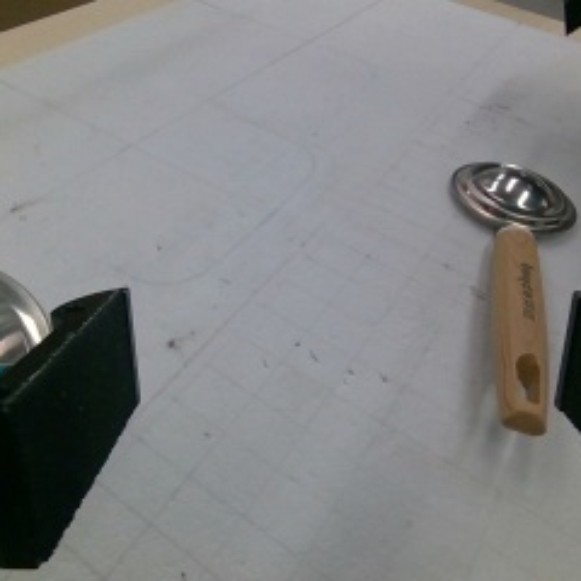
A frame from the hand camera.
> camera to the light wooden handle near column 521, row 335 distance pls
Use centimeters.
Approximately 21.0 cm
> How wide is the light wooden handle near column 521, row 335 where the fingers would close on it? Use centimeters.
Approximately 2.1 cm
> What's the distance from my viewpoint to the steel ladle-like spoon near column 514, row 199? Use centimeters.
Approximately 30.4 cm
